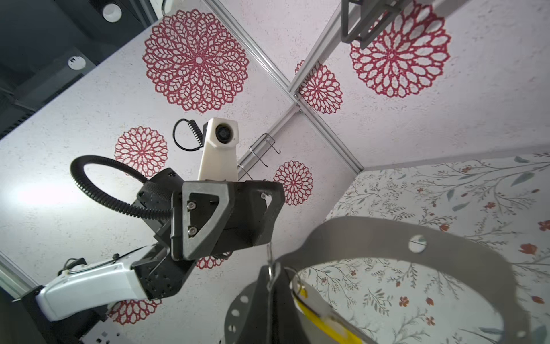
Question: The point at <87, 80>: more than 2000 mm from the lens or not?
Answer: nope

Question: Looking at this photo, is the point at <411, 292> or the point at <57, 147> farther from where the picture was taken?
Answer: the point at <57, 147>

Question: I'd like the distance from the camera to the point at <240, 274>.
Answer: 706 mm

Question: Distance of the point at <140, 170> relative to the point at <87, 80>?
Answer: 334 mm

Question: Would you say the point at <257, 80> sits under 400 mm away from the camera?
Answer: nope

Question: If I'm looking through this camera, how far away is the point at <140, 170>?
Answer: 661 mm

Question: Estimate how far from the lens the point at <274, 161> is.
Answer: 767 mm

